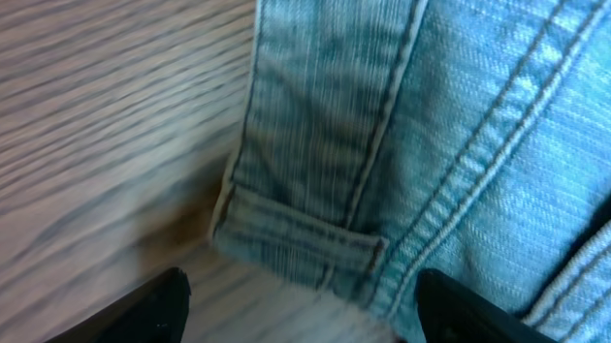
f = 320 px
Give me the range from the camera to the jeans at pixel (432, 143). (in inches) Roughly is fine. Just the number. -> 4
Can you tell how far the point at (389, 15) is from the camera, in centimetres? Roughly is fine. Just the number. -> 11
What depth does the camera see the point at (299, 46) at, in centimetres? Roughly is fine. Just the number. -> 11
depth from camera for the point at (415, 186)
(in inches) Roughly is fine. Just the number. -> 4
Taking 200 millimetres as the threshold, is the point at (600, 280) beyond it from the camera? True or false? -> false
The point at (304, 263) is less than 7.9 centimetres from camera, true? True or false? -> false
